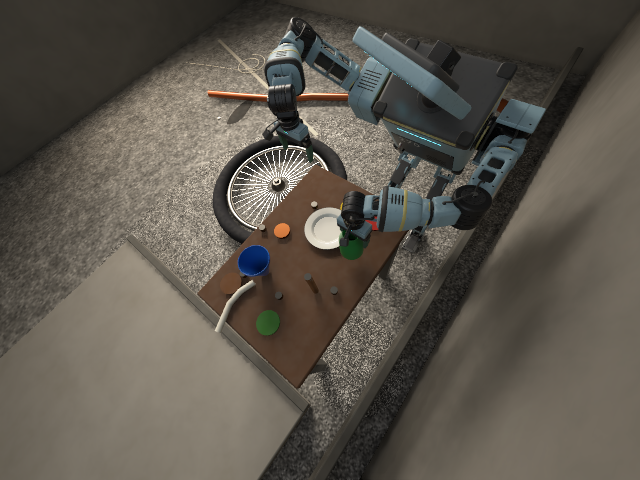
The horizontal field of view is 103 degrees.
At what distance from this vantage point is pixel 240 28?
3.509 m

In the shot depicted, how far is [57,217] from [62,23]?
199.5 cm

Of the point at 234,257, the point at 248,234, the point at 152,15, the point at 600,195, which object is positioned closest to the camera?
the point at 600,195

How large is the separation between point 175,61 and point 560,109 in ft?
14.149

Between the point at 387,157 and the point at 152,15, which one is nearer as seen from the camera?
the point at 387,157

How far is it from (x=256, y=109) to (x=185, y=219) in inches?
55.28

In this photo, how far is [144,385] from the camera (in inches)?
59.21

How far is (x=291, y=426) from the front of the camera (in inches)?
52.09

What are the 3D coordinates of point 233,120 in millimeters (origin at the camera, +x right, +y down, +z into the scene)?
(-907, -1253, 2673)

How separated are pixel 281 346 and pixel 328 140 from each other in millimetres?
1985

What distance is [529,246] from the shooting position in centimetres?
104.8

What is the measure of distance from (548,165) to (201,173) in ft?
8.795

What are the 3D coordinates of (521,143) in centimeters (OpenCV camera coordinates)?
(59.7, -28.6, 75.6)

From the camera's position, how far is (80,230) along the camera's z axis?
230.0 cm

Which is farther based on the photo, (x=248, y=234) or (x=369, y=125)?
(x=369, y=125)

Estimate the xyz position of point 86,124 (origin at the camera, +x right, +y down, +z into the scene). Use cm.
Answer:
(-274.6, -135.8, 299.8)

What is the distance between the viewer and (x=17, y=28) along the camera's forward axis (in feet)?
7.844

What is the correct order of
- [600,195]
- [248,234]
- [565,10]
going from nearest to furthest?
1. [600,195]
2. [248,234]
3. [565,10]

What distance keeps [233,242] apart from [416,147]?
1521 mm

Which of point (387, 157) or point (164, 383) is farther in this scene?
point (387, 157)

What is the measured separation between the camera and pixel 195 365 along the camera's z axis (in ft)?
4.972

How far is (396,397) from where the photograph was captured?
4.764 feet

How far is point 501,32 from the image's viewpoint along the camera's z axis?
244.7cm
